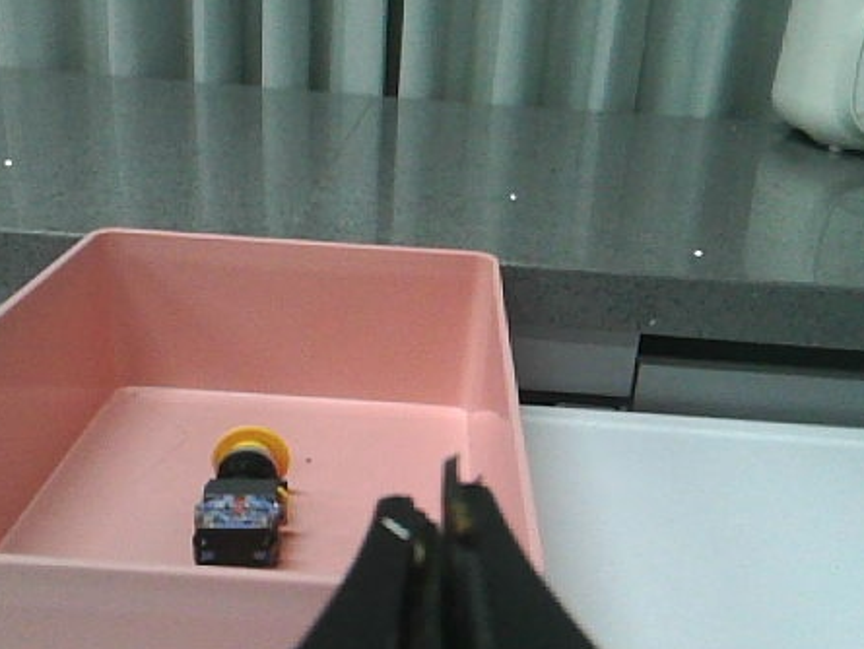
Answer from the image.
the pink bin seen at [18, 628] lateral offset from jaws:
Left by 12.4 centimetres
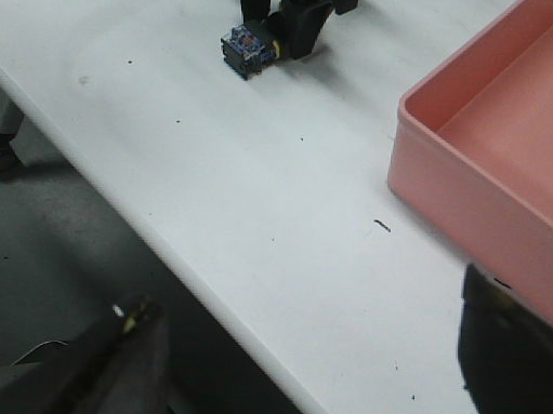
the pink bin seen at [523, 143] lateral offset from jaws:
Right by 18.6 centimetres
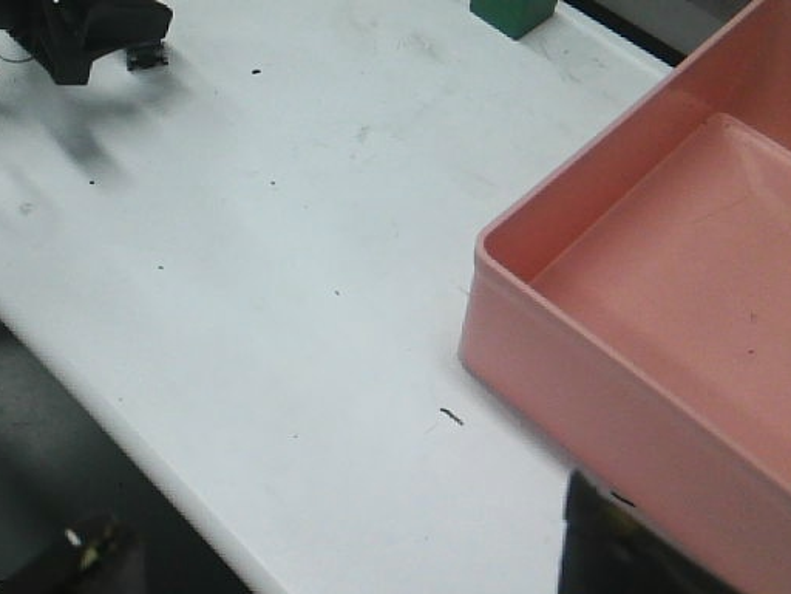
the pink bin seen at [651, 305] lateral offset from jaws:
Right by 18.5 centimetres
